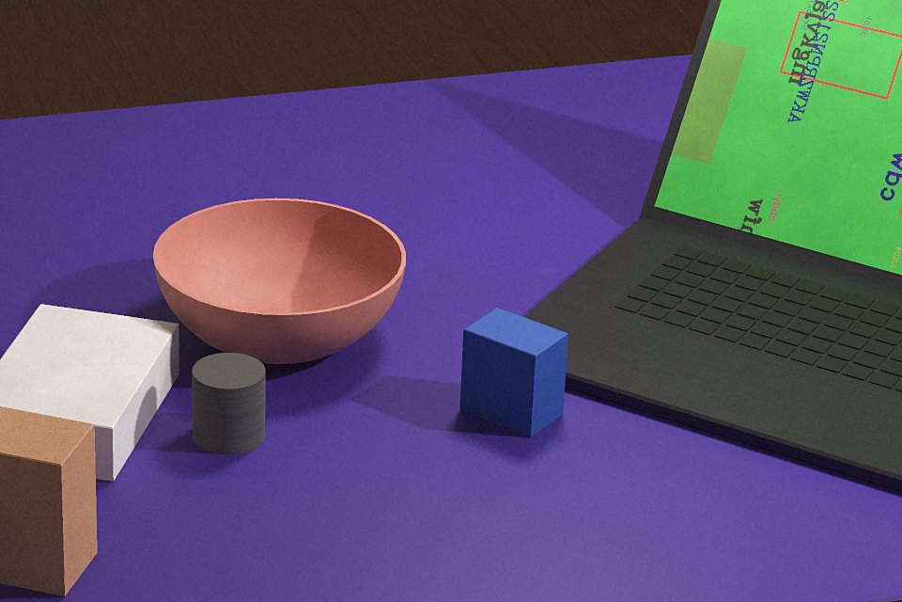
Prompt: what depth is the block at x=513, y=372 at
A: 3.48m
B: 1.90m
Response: B

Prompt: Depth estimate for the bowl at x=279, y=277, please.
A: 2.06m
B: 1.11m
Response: A

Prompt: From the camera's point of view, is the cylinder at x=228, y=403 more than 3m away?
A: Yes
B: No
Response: B

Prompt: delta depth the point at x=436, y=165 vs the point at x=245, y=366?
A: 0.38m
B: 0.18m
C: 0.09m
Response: A

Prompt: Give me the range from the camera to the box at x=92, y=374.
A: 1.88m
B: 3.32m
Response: A

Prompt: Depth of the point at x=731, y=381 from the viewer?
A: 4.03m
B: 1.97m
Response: B

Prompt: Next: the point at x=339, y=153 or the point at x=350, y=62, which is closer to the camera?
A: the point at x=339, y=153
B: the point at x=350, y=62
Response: A

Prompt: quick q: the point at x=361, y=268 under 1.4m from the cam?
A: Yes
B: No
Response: B

